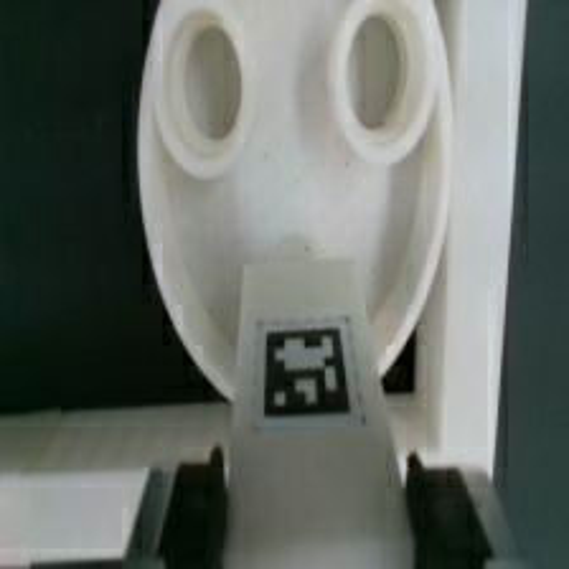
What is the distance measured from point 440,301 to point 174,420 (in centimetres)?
10.5

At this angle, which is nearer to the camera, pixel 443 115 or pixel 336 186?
pixel 443 115

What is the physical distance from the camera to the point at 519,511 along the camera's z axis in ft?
0.599

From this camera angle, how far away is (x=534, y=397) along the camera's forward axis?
175mm

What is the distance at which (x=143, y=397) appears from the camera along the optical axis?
0.561 ft

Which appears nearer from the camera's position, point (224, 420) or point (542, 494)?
point (224, 420)

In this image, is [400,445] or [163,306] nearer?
[400,445]

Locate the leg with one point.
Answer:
(308, 356)

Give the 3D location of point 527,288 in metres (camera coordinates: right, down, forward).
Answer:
(0.099, 0.002, 0.168)

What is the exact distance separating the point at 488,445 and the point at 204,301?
10.9 cm

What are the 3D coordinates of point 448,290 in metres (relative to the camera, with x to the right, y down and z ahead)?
(0.054, 0.002, 0.136)

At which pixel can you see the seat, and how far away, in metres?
(280, 191), 0.150 metres

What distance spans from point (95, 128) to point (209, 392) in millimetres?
74

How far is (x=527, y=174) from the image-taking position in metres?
0.161

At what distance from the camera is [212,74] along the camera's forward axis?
0.471 ft

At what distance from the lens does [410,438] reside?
148 millimetres

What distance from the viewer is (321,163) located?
149mm

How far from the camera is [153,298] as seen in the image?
16.5cm

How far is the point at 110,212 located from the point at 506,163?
0.473ft
